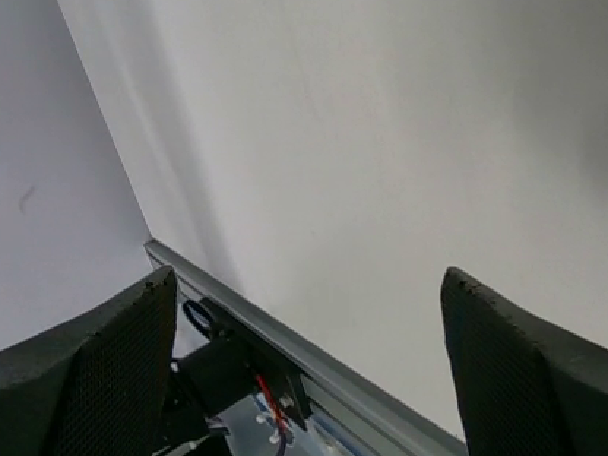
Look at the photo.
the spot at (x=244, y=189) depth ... 420 mm
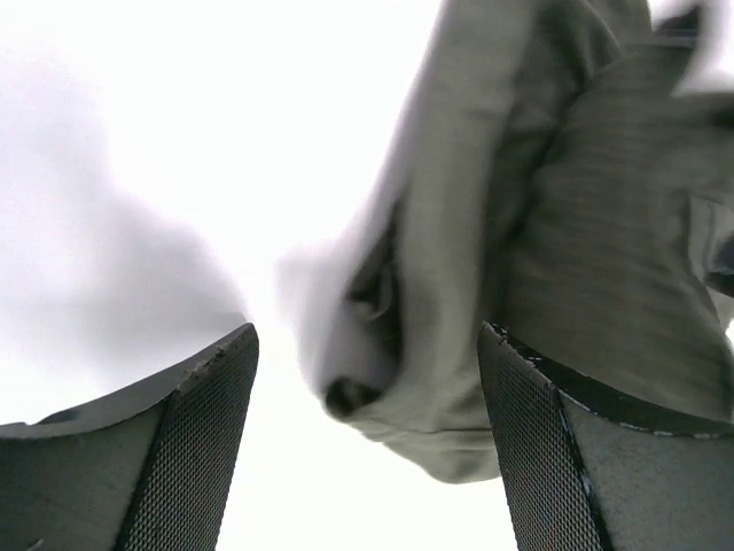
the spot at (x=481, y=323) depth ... 187 mm
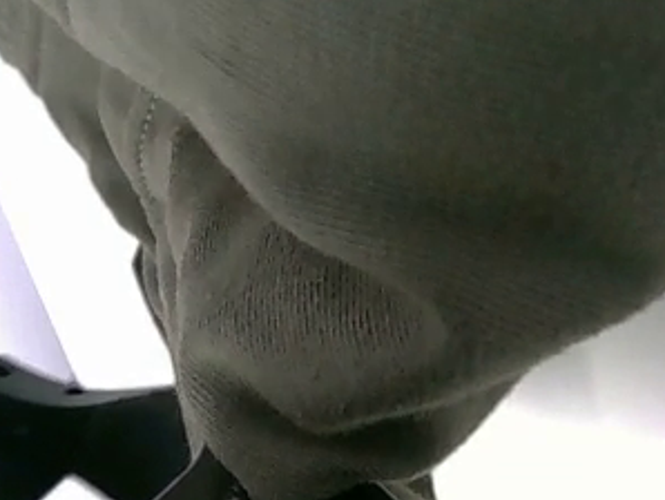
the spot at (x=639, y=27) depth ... 85 mm
